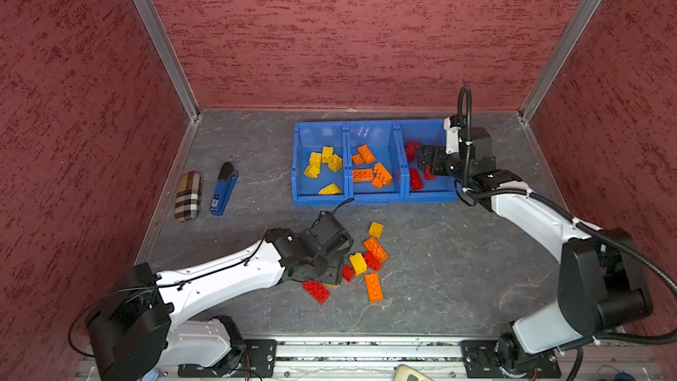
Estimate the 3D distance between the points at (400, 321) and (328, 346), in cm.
17.4
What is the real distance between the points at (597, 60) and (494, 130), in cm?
35.6
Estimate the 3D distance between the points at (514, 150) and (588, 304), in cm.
75.6
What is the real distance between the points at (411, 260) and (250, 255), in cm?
50.2
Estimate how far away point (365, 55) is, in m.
1.083
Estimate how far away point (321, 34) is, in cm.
102.5
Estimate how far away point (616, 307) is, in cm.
45.1
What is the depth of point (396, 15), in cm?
97.7
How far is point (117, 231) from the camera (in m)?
0.873
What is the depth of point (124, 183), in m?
0.894
